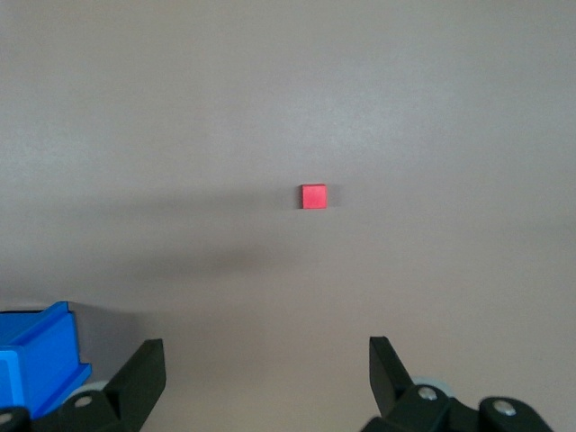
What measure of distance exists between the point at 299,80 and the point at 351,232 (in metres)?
0.25

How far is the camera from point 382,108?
533 mm

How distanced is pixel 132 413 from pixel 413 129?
52.8 centimetres

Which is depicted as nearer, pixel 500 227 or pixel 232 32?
pixel 232 32

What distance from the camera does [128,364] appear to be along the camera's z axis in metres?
0.13

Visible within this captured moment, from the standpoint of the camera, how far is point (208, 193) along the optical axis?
0.55 meters

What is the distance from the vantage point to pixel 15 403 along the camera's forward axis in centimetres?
45.0

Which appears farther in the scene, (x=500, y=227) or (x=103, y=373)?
(x=103, y=373)

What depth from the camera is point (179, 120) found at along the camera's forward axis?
0.53m

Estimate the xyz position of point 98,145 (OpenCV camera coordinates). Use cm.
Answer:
(-29.7, -11.2, 53.7)

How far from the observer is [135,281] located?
22.70 inches

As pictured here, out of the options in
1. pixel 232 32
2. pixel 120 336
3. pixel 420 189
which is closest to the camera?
pixel 232 32

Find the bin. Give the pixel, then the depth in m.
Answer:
(40, 355), 0.494 m

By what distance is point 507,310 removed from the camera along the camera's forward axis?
0.59 m

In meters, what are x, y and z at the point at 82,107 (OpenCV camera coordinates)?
(-0.317, -0.168, 0.527)

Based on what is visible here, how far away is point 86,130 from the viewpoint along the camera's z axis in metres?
0.53

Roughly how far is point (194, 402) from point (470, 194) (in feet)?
1.94

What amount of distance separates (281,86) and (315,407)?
550mm
